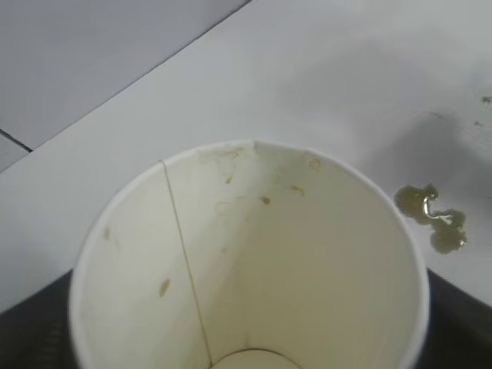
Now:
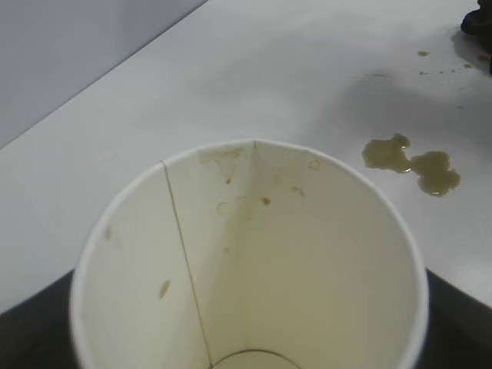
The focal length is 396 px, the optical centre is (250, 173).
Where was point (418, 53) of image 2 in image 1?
[482, 98]
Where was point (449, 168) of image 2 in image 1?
[461, 229]
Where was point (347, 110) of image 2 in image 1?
[396, 147]
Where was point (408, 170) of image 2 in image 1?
[427, 222]
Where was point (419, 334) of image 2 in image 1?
on the gripper
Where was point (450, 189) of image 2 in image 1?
[453, 249]
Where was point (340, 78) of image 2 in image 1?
[400, 108]
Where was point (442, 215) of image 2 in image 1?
[439, 271]
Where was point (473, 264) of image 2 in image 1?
hidden
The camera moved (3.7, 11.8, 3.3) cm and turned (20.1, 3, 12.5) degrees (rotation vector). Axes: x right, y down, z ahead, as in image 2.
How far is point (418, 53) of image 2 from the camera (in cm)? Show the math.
Same point in image 1: (482, 98)
Lens distortion: small
Without the rotation = (482, 98) rotated by (-20.1, -3, -12.5) degrees = (444, 193)
Shift in y = 193 − 53 = 140 px
Pixels from centre = 193 − 173 = 20 px
Depth = (focal length × move down − pixels from centre × move ahead) / shift = (396 × 11.8 − 20 × 3.3) / 140 = (4672.8 − 66) / 140 = 4606.8 / 140 = 32.9 cm
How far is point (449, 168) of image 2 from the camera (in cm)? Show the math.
Same point in image 1: (461, 229)
Lens distortion: small
Without the rotation = (461, 229) rotated by (-20.1, -3, -12.5) degrees = (477, 328)
Shift in y = 328 − 168 = 160 px
Pixels from centre = 328 − 173 = 155 px
Depth = (focal length × move down − pixels from centre × move ahead) / shift = (396 × 11.8 − 155 × 3.3) / 160 = (4672.8 − 511.5) / 160 = 4161.3 / 160 = 26.0 cm
